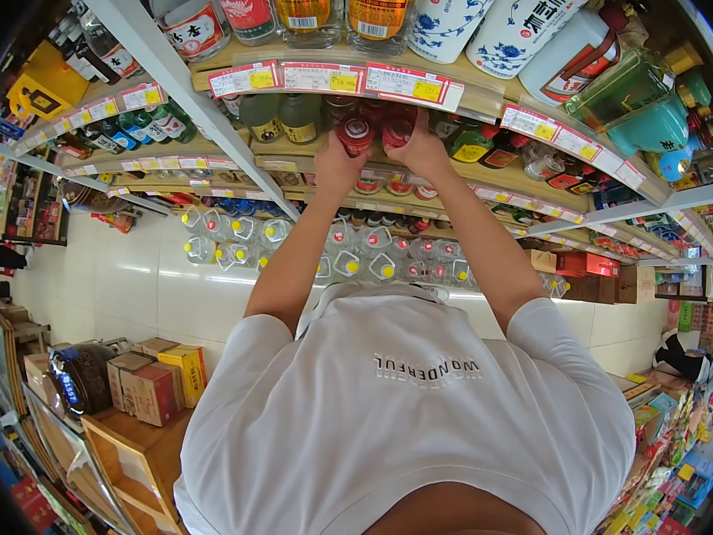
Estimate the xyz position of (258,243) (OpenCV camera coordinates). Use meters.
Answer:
(-0.499, -0.121, 1.331)

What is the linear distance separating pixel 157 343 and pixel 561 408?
6.170 feet

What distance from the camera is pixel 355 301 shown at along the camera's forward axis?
423 millimetres

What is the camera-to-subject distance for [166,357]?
127.7 centimetres

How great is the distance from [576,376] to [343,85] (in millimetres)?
401

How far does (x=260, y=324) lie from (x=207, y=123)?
0.32m

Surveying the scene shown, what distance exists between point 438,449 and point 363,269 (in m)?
1.26

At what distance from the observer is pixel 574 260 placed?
113.3 cm

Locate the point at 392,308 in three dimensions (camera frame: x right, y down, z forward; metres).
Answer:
(0.053, 0.060, 0.397)

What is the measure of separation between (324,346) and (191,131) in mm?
603

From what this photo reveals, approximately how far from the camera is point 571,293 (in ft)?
5.02

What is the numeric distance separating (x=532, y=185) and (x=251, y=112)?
25.28 inches

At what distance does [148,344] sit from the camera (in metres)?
1.30

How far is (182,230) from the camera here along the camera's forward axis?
158.2 centimetres

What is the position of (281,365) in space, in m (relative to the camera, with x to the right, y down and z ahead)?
(-0.081, 0.105, 0.272)

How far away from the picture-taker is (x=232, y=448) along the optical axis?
0.525 ft

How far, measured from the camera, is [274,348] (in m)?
0.32

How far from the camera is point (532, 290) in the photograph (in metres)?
0.34
